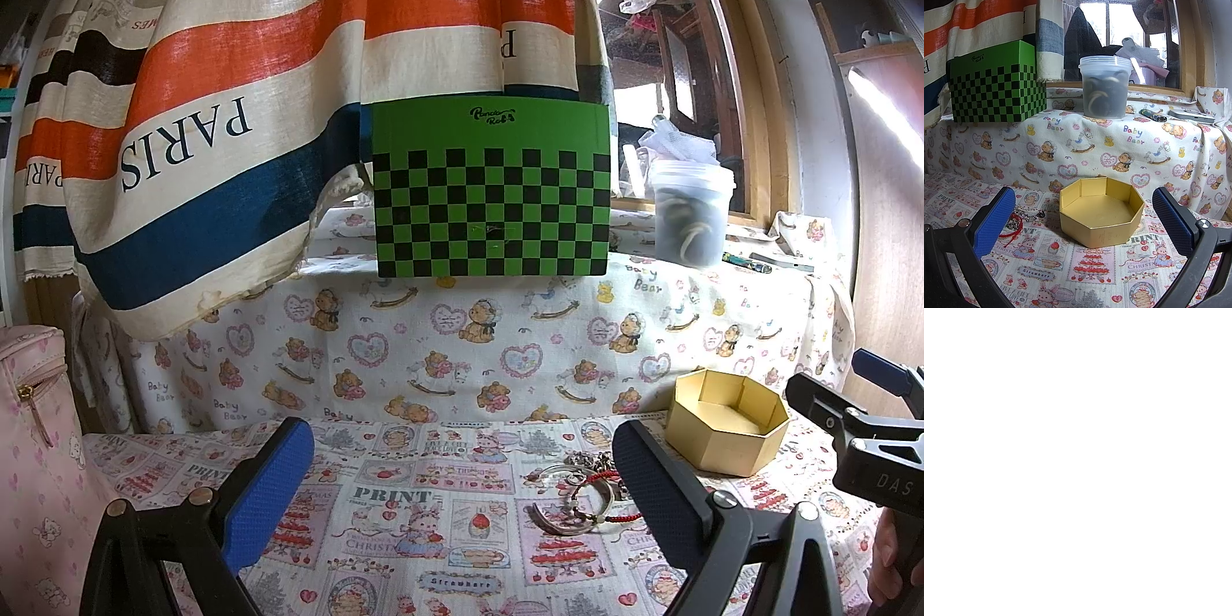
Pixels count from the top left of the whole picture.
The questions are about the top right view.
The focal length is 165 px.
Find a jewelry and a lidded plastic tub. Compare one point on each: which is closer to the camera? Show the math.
Jewelry: at (1019, 218), depth ≈ 22.4 cm
Lidded plastic tub: at (1104, 87), depth ≈ 25.3 cm
Depths: 22.4 < 25.3
Closer to the camera: jewelry
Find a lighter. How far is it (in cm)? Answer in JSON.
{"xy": [1153, 115], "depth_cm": 27.2}
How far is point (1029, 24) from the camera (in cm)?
28.9
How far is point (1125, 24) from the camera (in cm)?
42.7
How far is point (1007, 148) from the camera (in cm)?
28.6
